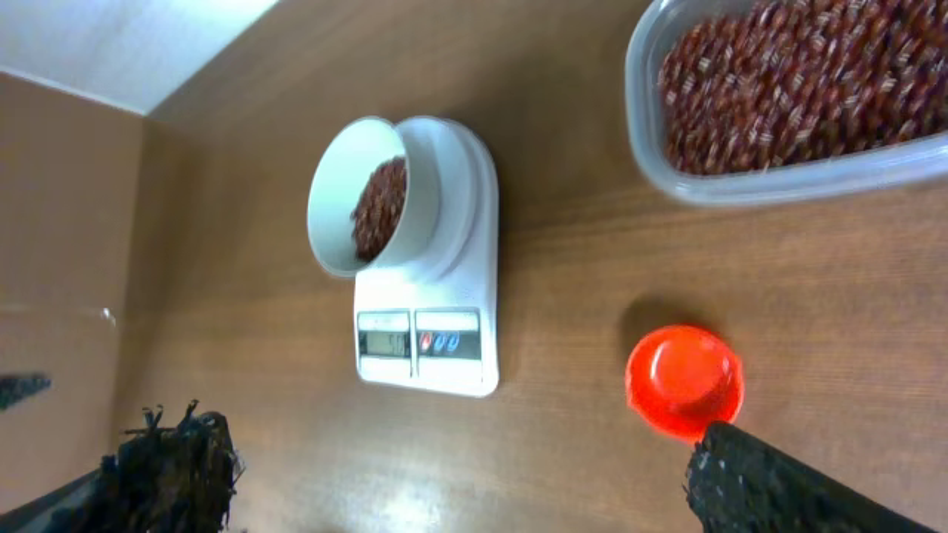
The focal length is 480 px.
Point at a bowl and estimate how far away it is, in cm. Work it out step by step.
Location: (366, 145)
Opposite edges: (372, 117), (372, 267)
Size in pixels = 267 − 117 = 150 px
Physical size ≈ 11.6 cm
Distance = focal length × physical size ÷ size in pixels = 480 × 11.6 ÷ 150 = 37.1 cm
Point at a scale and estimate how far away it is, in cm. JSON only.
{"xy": [425, 301], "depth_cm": 39.1}
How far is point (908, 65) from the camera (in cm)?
20.7
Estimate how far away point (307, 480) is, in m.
0.497
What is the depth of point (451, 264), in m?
0.373
